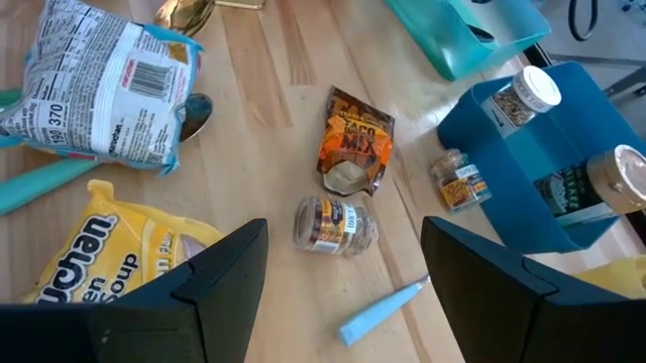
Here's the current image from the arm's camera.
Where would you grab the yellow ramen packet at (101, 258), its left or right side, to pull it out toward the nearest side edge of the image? Left
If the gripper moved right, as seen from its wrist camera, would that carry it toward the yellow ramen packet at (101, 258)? No
